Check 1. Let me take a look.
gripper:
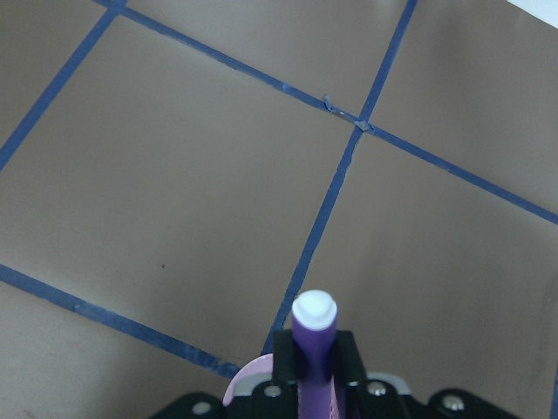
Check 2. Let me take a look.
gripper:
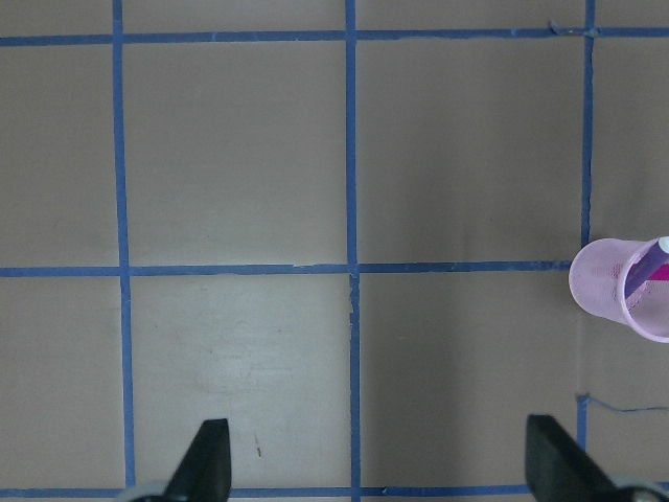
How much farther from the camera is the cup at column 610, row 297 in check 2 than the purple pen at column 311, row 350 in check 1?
27.9 centimetres
